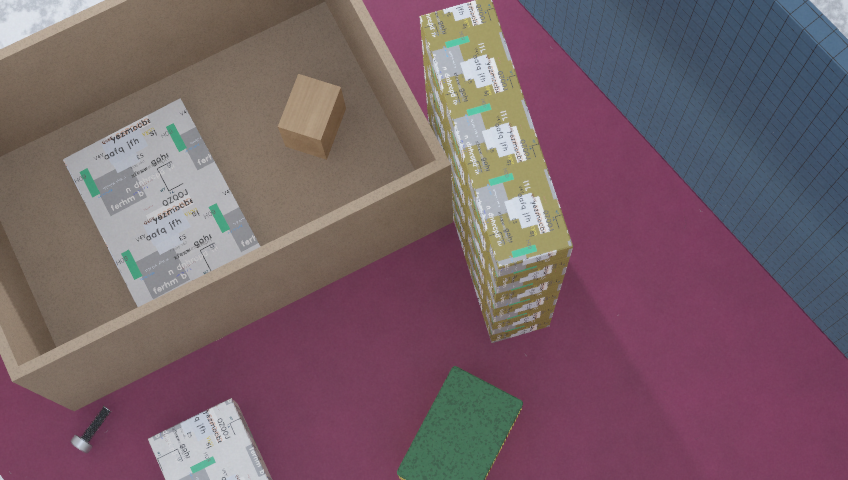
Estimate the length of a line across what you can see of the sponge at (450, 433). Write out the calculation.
Physical size ~ 6.8 cm
Opposite edges: (424, 420), (495, 457)
Size in the image = sqrt((495 - 424)**2 + (457 - 420)**2) = 80 px
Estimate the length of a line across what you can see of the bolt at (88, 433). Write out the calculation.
Physical size ~ 4.2 cm
Opposite edges: (78, 448), (107, 409)
Size in the image = sqrt((107 - 78)**2 + (448 - 409)**2) = 49 px
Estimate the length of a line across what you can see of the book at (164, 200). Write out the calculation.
Physical size ~ 12.2 cm
Opposite edges: (100, 233), (220, 172)
Size in the image = sqrt((220 - 100)**2 + (233 - 172)**2) = 135 px
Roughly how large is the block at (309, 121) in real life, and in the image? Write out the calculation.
Physical size ~ 6.9 cm
Opposite edges: (299, 150), (325, 82)
Size in the image = sqrt((325 - 299)**2 + (150 - 82)**2) = 73 px
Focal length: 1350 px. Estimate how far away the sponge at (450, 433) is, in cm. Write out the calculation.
Distance from the camera = focal length * physical size / size in the image = 1350 * 6.8 / 80 = 114.8 cm
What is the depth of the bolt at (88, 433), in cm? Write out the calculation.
Distance from the camera = focal length * physical size / size in the image = 1350 * 4.2 / 49 = 115.7 cm
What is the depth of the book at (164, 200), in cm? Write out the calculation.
Distance from the camera = focal length * physical size / size in the image = 1350 * 12.2 / 135 = 122.0 cm
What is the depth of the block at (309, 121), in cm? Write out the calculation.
Distance from the camera = focal length * physical size / size in the image = 1350 * 6.9 / 73 = 127.6 cm
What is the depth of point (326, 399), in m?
1.201
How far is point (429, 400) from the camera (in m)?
1.198
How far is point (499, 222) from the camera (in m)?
0.942
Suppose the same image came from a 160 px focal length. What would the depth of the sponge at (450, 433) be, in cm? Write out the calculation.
Distance from the camera = focal length * physical size / size in the image = 160 * 6.8 / 80 = 13.6 cm
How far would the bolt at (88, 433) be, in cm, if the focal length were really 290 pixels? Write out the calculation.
Distance from the camera = focal length * physical size / size in the image = 290 * 4.2 / 49 = 24.9 cm
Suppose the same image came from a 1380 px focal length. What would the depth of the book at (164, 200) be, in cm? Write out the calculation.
Distance from the camera = focal length * physical size / size in the image = 1380 * 12.2 / 135 = 124.7 cm
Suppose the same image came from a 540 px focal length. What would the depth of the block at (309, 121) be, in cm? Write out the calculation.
Distance from the camera = focal length * physical size / size in the image = 540 * 6.9 / 73 = 51.0 cm
